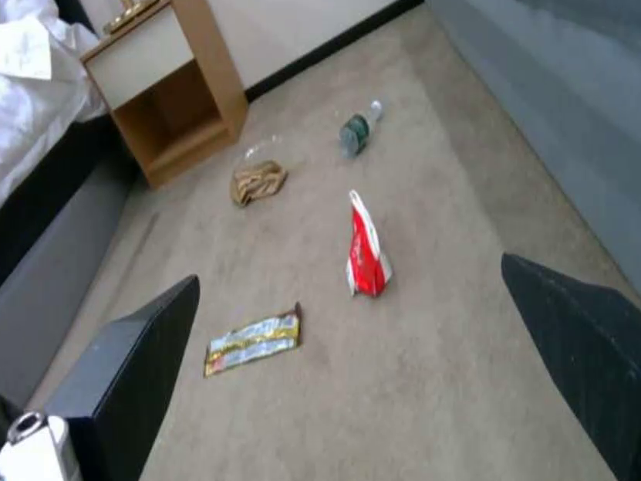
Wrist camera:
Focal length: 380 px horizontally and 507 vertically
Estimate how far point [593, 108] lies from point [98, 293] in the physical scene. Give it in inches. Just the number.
49.3
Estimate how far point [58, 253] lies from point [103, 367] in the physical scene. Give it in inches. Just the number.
50.5
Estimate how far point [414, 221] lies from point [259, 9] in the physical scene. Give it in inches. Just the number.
45.8
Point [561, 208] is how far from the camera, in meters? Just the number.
0.592
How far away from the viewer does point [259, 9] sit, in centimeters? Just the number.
156.2
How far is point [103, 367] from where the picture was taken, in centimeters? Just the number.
8.5
